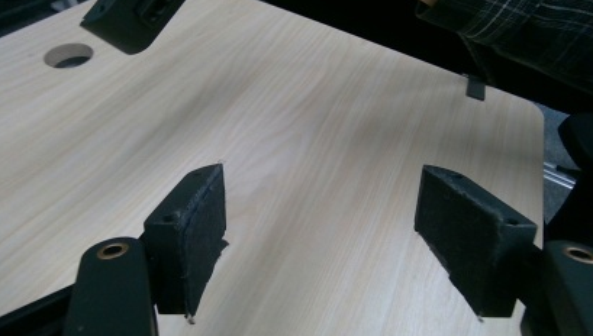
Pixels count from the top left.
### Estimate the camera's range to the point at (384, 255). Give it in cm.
Approximately 25.2 centimeters

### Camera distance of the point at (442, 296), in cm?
Approximately 23.7 centimeters

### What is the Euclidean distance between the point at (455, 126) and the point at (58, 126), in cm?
Approximately 40.7 centimeters

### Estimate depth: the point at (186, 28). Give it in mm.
Approximately 413 millimeters

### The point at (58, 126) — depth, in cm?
Approximately 29.2 centimeters

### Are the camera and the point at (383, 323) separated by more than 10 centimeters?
Yep

